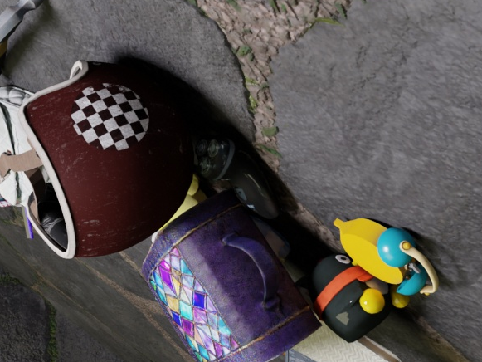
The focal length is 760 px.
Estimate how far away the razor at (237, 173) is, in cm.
92.7
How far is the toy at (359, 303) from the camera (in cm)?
96.1
